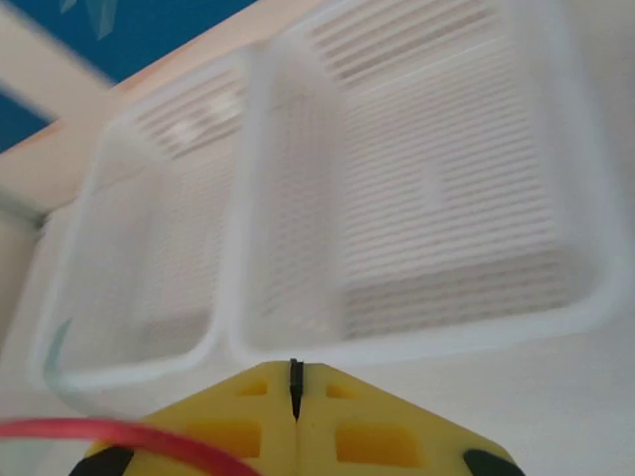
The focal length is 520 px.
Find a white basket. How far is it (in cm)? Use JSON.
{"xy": [432, 212], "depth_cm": 43.9}
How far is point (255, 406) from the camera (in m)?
0.074
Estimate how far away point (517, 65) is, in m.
0.456
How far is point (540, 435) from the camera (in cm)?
32.5
